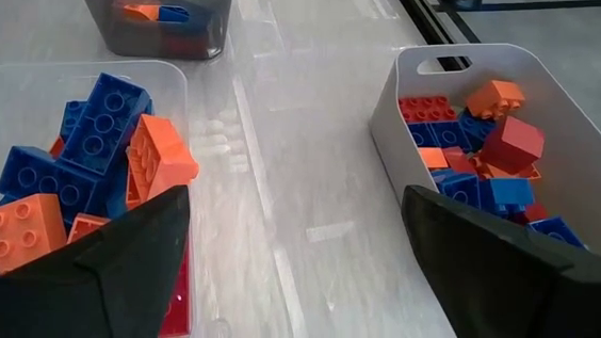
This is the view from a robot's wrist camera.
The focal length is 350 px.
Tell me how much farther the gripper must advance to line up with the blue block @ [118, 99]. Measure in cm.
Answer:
The blue block @ [118, 99] is 14.0 cm ahead.
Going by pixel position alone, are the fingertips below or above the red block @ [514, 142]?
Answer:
The fingertips appear below the red block @ [514, 142] in the image.
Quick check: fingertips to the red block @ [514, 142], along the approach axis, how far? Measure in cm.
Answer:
Approximately 16.0 cm.
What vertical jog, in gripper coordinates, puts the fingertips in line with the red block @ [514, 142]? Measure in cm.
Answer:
The gripper's vertical error to the red block @ [514, 142], expressed in its own frame, is 3.6 cm down.
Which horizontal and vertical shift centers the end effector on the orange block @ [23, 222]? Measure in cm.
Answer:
Move the gripper 14.6 cm left and 5.3 cm down.
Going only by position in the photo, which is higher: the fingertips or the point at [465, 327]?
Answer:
The fingertips are higher in the photo.
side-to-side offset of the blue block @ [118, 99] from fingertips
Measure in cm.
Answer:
11.0 cm left or so.
